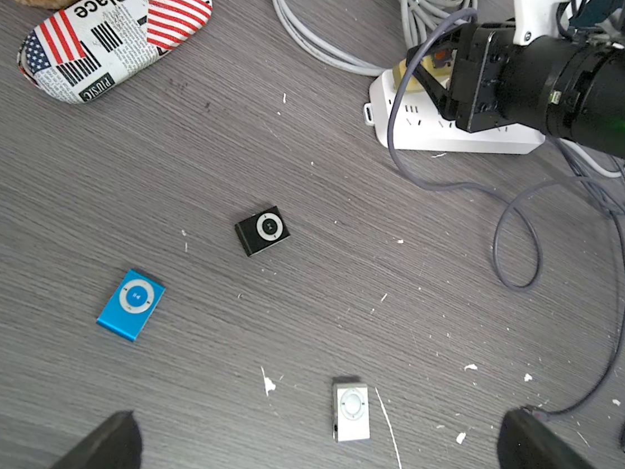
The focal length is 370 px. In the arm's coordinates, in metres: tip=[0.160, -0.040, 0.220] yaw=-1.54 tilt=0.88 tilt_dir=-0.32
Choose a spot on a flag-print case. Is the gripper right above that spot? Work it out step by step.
Flag-print case: pixel (109, 33)
Going straight down, the gripper lands at: (203, 388)
Error right in the image ≈ -0.097 m
Error up in the image ≈ 0.238 m
Image right, in the arm's axes = (cos(yaw), sin(yaw)) = (cos(-1.54), sin(-1.54)) = (0.031, -1.000)
Image up, in the arm's axes = (-sin(yaw), cos(yaw)) = (1.000, 0.031)
Move = error right × image right + error up × image up = -0.097 × (0.031, -1.000) + 0.238 × (1.000, 0.031) = (0.235, 0.104) m
New position = tip + move = (0.160, -0.040) + (0.235, 0.104) = (0.395, 0.064) m
Length of the move = √(0.235² + 0.104²) = 0.257 m
Lined up (within 0.02 m)? 0.257 ≥ 0.02, so no
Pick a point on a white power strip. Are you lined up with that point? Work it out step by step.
White power strip: pixel (426, 131)
Going straight down, the gripper lands at: (203, 388)
Error right in the image ≈ 0.195 m
Error up in the image ≈ 0.225 m
Image right, in the arm's axes = (cos(yaw), sin(yaw)) = (cos(-1.54), sin(-1.54)) = (0.031, -1.000)
Image up, in the arm's axes = (-sin(yaw), cos(yaw)) = (1.000, 0.031)
Move = error right × image right + error up × image up = 0.195 × (0.031, -1.000) + 0.225 × (1.000, 0.031) = (0.231, -0.188) m
New position = tip + move = (0.160, -0.040) + (0.231, -0.188) = (0.391, -0.228) m
Length of the move = √(0.231² + (-0.188)²) = 0.298 m
Lined up (within 0.02 m)? 0.298 ≥ 0.02, so no
